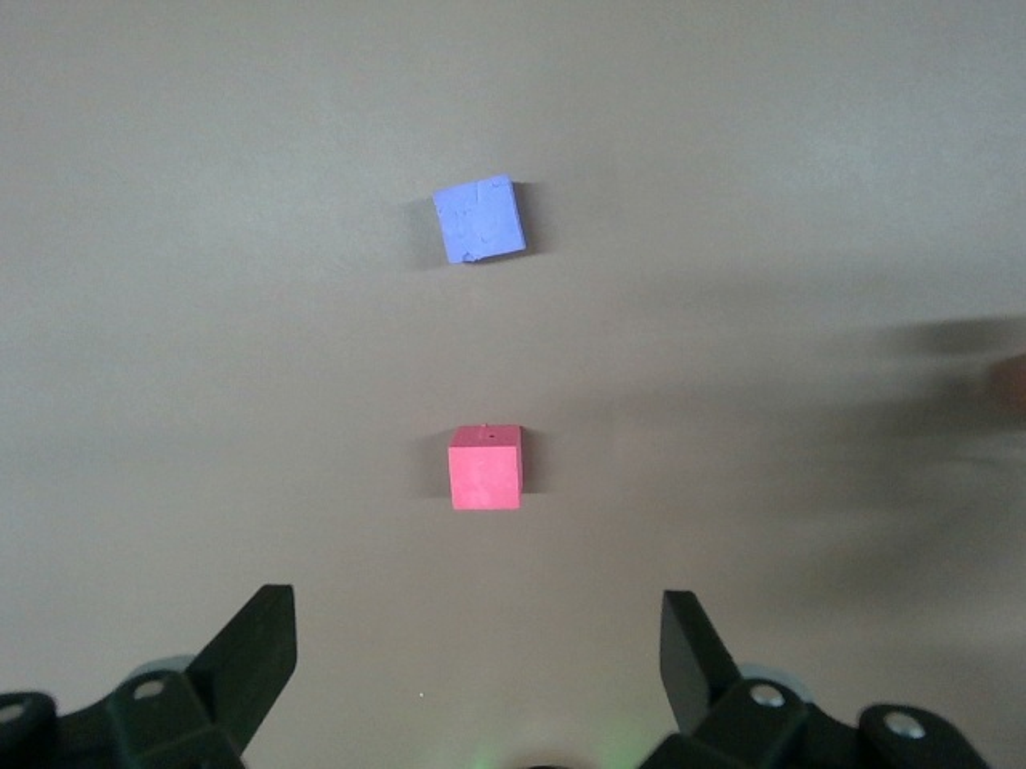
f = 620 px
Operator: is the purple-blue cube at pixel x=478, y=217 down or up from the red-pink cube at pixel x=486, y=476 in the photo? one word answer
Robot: up
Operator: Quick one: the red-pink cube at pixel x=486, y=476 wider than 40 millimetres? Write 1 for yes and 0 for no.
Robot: 1
